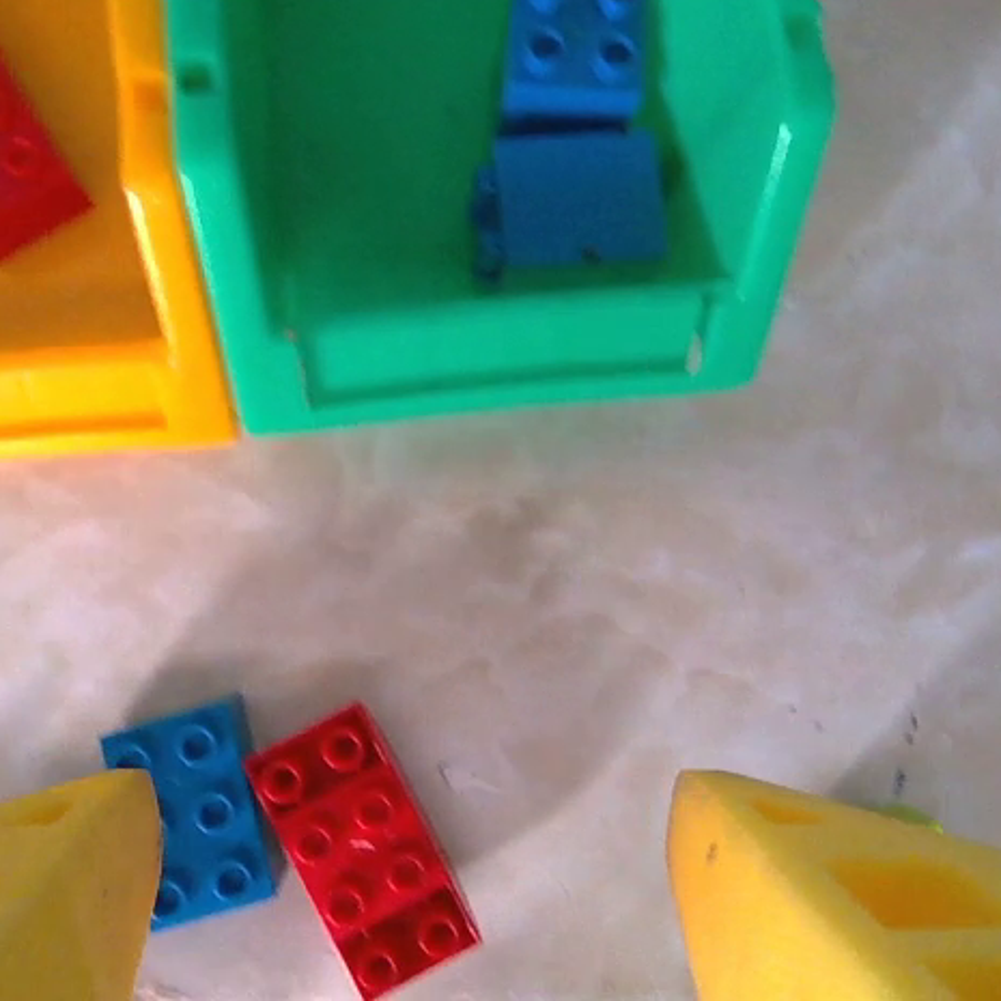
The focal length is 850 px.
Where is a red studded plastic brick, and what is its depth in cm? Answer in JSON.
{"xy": [5, 188], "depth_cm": 21.3}
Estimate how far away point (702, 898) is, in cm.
8.5
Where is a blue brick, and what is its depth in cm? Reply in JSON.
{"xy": [573, 69], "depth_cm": 19.2}
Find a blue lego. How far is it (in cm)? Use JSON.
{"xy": [216, 866], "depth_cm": 19.6}
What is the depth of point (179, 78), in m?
0.152
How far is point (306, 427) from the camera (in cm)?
19.5
